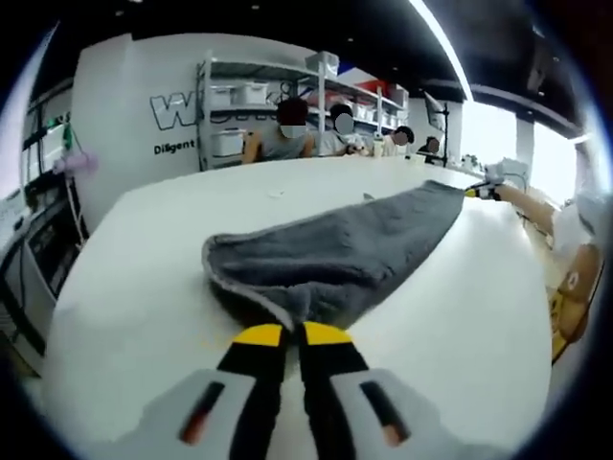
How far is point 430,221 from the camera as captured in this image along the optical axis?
31.4 cm

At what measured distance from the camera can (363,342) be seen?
0.441 ft

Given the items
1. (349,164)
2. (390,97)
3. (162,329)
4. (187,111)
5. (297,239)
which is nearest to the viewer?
(162,329)

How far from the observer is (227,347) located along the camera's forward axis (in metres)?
0.13

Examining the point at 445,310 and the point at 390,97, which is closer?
the point at 445,310

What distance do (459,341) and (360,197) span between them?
395 mm

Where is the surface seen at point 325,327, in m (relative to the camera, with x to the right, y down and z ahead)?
(0.013, 0.054, 0.104)

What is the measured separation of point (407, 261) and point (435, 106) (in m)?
2.36

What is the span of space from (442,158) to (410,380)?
96.51 inches

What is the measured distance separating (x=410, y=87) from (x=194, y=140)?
538.7cm

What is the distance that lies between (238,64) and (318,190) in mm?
2173

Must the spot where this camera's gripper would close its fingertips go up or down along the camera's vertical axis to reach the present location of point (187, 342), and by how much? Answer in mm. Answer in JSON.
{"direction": "down", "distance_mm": 40}

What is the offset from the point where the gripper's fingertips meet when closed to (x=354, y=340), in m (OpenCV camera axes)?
(0.044, 0.035, 0.013)

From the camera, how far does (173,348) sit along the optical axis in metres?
0.12

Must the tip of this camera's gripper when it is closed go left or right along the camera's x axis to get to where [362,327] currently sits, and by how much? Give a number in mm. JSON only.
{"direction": "right", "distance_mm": 52}

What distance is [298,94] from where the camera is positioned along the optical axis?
100.86 inches

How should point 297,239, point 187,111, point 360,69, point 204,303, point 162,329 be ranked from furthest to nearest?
point 360,69, point 187,111, point 297,239, point 204,303, point 162,329

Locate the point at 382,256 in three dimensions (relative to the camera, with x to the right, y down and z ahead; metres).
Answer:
(0.087, 0.027, 0.206)

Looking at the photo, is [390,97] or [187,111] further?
[390,97]

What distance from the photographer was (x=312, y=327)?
0.343ft

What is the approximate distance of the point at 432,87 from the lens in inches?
140.13

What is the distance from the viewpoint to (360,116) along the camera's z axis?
3273mm

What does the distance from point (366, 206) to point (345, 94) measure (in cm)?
376.4

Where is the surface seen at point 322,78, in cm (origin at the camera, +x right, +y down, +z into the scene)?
(28.8, -213.5, 222.8)

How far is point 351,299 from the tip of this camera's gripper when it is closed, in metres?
0.05

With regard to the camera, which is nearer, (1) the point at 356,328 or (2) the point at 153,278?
(1) the point at 356,328

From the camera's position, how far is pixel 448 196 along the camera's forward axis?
492mm
